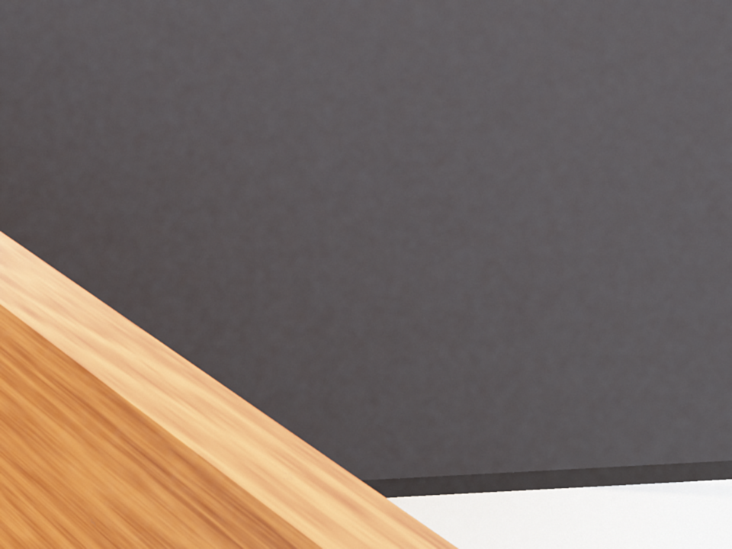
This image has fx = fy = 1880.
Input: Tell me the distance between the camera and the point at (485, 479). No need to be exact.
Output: About 93 cm.
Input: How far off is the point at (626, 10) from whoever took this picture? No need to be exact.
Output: The camera is 83 cm from the point at (626, 10).
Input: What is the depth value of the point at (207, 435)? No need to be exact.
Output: It's about 40 cm away.
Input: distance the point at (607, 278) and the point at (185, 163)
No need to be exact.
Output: They're about 20 cm apart.
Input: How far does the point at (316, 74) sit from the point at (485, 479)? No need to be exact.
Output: About 23 cm, straight-line.
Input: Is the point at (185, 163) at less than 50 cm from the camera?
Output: No.
